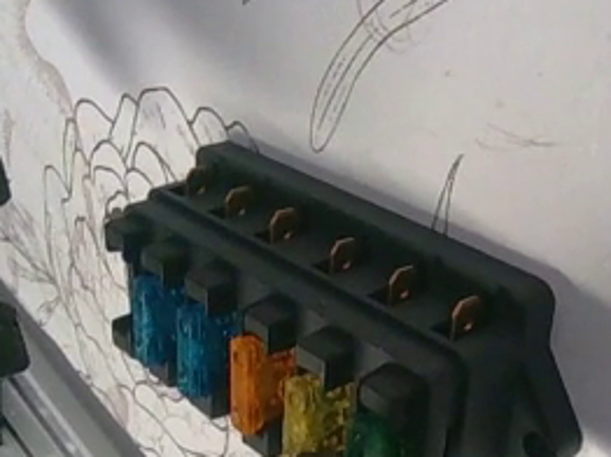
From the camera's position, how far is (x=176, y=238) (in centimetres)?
19.0

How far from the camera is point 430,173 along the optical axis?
0.551ft

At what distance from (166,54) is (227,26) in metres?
0.026

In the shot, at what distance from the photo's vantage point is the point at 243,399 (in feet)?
0.541

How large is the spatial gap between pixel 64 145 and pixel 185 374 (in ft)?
0.402

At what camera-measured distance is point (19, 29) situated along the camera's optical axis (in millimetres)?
285

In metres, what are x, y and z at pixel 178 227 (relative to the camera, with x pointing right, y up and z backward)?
(-0.025, 0.000, -0.191)

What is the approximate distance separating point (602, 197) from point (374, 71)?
5.3cm

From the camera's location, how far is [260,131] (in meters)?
0.206

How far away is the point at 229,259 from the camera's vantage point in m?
0.177

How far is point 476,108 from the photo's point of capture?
0.156 m

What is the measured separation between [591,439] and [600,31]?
2.64 inches

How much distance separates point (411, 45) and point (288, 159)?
45 millimetres

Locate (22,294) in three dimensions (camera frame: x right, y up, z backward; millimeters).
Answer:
(-100, -25, -340)

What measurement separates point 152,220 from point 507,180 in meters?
0.077

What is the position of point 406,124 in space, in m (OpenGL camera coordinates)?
(0.019, 0.019, -0.170)

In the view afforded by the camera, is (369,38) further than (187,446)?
No

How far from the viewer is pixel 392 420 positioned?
0.460ft

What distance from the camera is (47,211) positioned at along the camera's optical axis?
0.993ft

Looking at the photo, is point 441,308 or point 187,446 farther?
point 187,446
